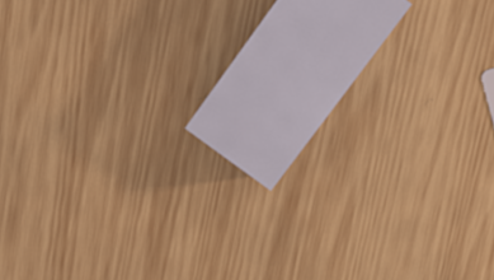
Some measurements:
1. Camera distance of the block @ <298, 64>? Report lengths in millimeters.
Maybe 312 millimeters.
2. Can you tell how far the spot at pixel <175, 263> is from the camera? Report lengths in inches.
I'd say 14.3 inches.
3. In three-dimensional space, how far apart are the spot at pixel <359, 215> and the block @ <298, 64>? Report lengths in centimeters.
7.8 centimeters
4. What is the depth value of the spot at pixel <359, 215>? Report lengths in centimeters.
I'd estimate 35.2 centimeters.
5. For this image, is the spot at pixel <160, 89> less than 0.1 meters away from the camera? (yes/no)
no
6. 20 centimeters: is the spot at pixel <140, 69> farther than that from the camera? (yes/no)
yes
